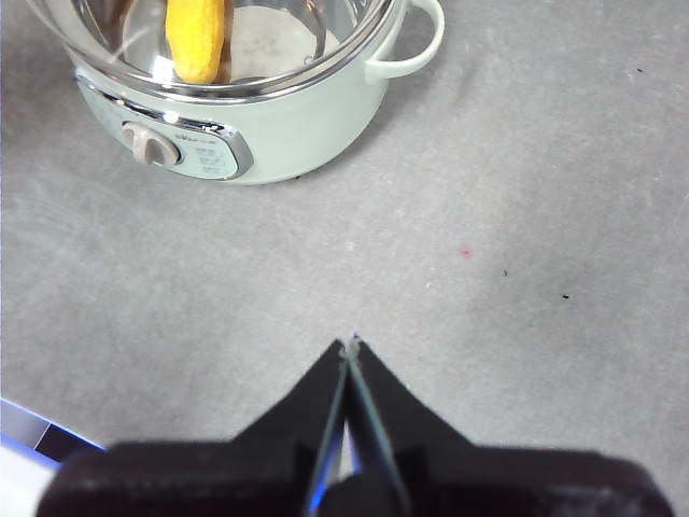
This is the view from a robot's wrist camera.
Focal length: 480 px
From where the picture was taken, the corn at <195, 39> is about 13.6 inches away.
The point at <655, 288> has a depth from the camera of 16.4 inches.
Subtracting the depth of the pot at <300, 128> from that of the point at <536, 339> gives 2.6 inches.
As far as I can tell, the point at <462, 409> is 15.0 inches from the camera.
